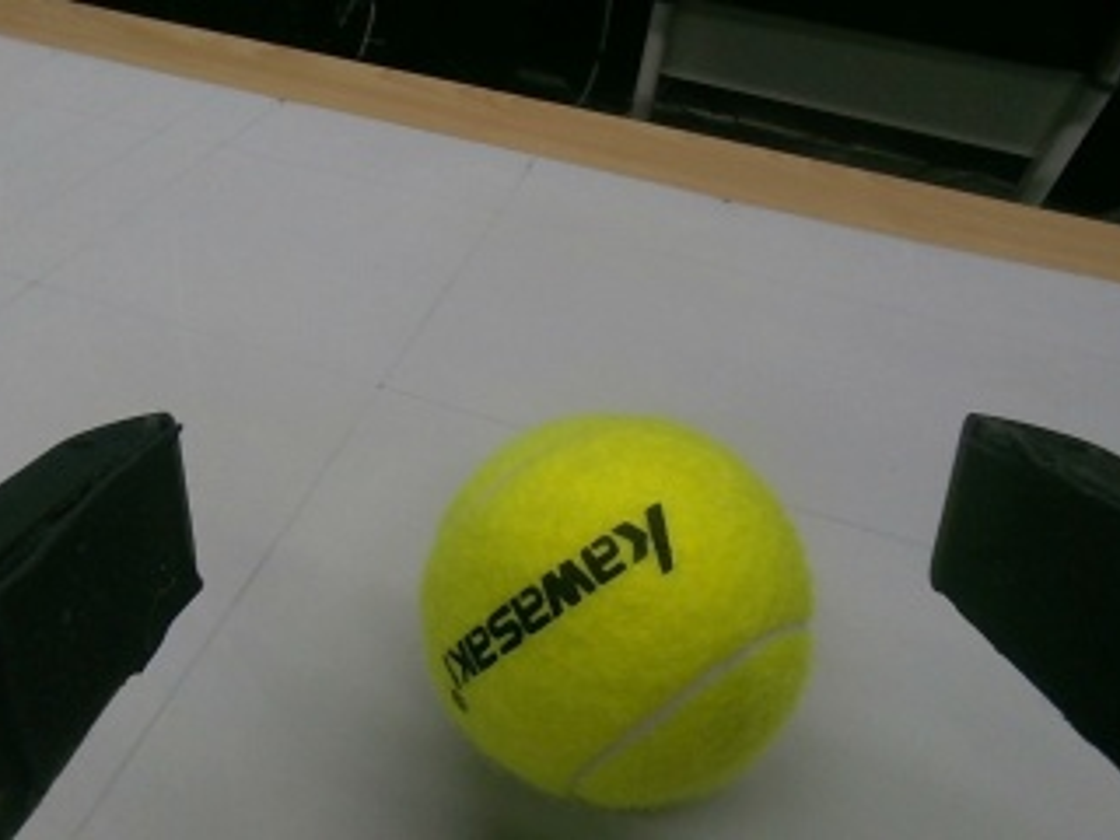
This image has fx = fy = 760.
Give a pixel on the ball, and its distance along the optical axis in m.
x=617, y=607, 0.105 m
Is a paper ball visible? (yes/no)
No
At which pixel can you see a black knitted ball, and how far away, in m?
No black knitted ball in this image
